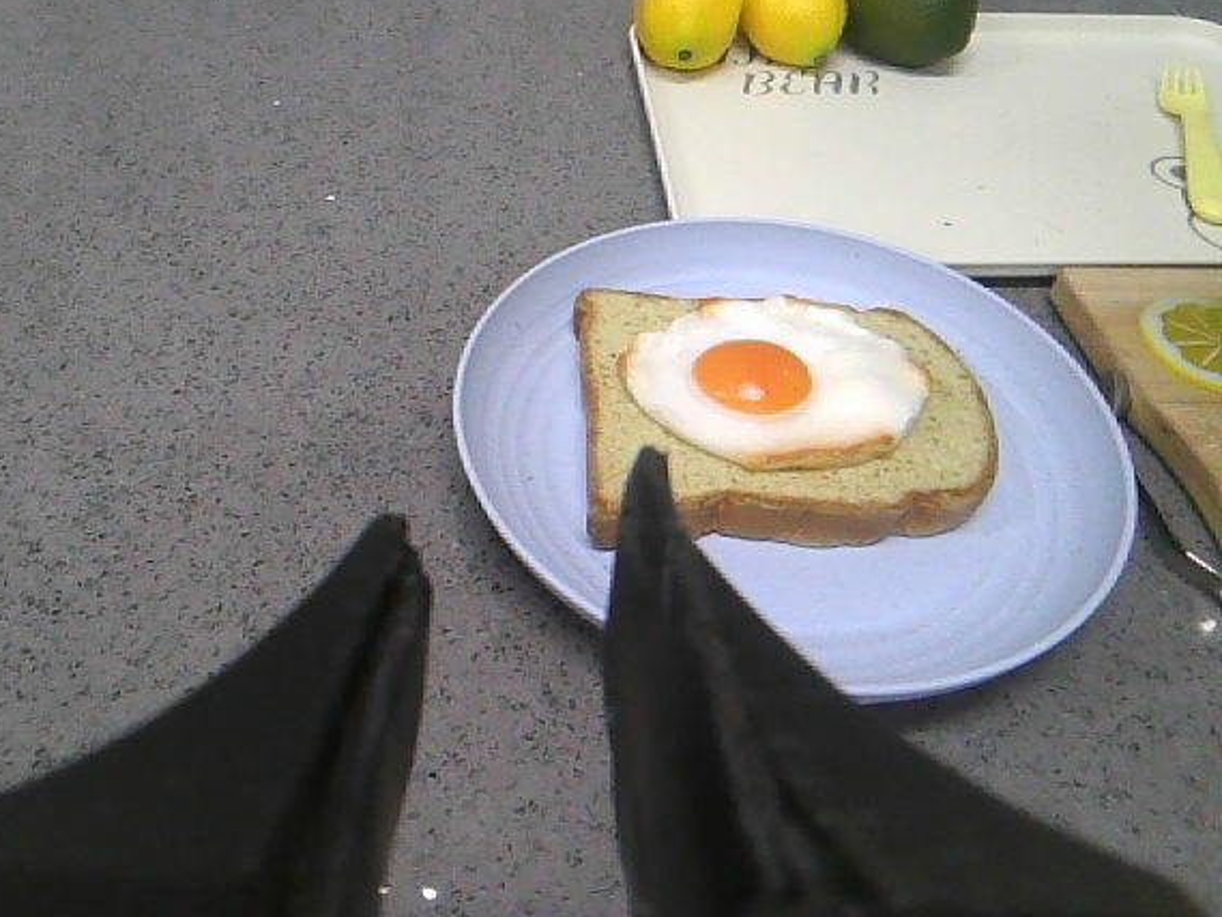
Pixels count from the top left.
1. Cutting the print down the middle and keeping only the left piece, would you still have most of the tray located at column 1023, row 155?
no
2. Reading the photo left to right like a line of English text, do you come to the tray located at column 1023, row 155 after or before the photo's centre?
after
